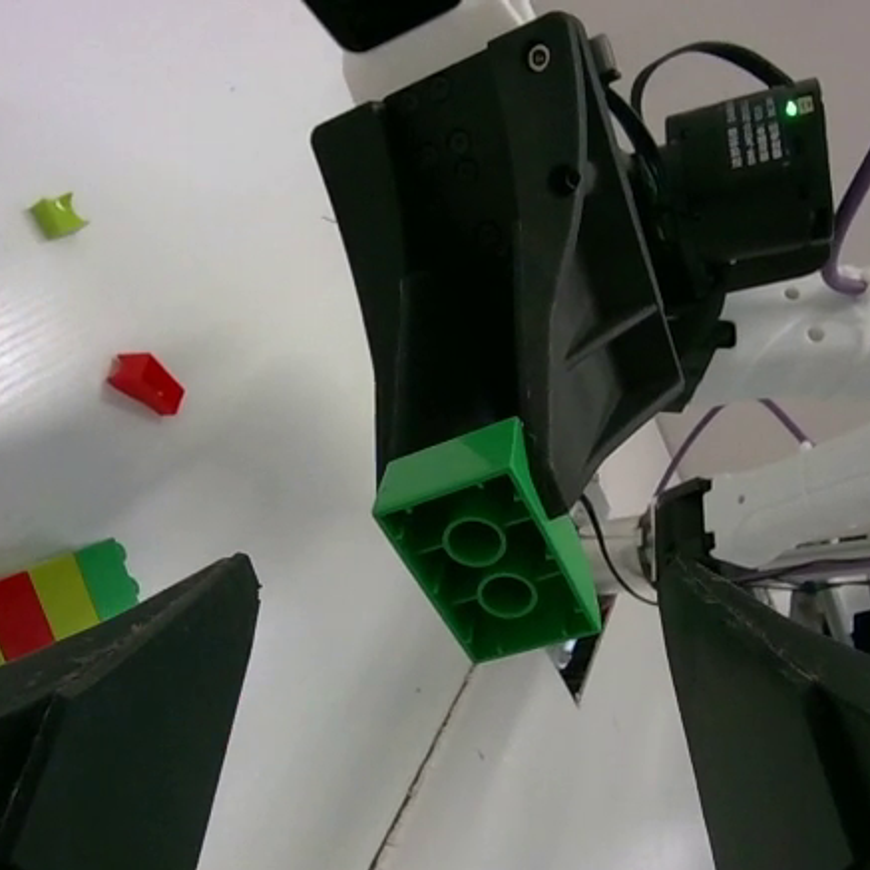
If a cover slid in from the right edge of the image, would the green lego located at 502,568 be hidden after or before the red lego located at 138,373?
before
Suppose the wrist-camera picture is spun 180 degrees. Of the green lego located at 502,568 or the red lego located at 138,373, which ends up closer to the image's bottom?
the red lego
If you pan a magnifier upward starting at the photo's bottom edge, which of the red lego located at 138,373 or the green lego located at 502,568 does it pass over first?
the green lego
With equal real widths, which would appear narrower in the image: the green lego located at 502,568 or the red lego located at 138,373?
the red lego
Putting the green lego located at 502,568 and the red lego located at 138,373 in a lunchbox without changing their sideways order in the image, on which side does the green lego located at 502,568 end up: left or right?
right
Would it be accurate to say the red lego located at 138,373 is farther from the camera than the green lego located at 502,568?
yes
